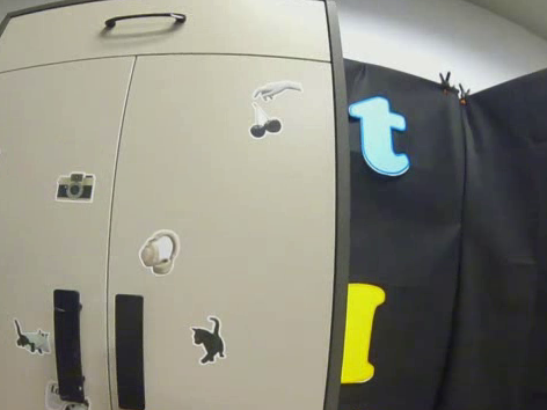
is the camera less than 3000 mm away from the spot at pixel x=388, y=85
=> Yes.
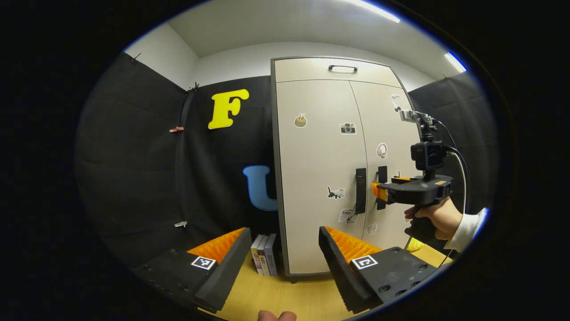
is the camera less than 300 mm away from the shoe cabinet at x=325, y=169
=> No.
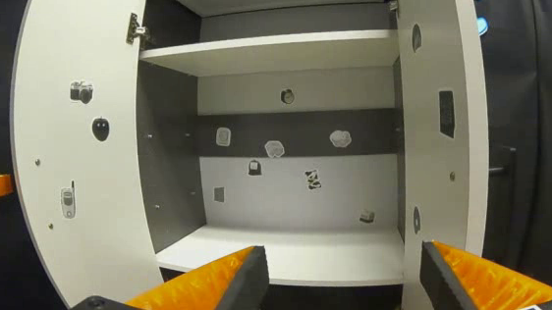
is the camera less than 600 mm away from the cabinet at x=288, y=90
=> No.
